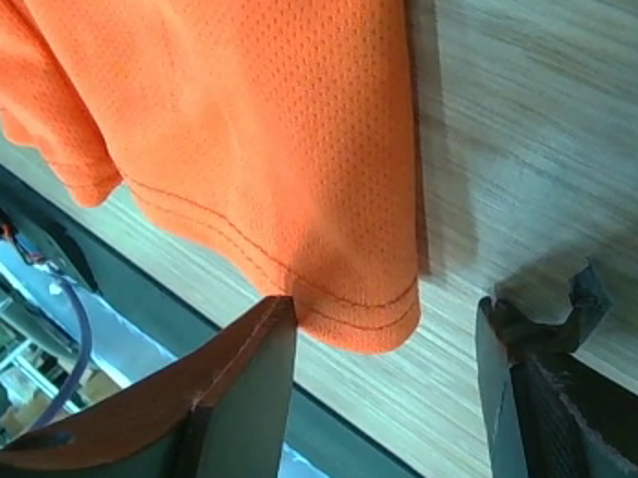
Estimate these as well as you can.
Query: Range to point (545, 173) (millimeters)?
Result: 105
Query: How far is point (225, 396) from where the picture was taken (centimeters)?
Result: 9.3
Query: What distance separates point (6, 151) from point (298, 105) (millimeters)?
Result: 319
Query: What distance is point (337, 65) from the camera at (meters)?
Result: 0.104
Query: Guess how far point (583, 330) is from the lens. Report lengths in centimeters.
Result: 12.0
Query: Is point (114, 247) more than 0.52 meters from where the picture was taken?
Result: nope
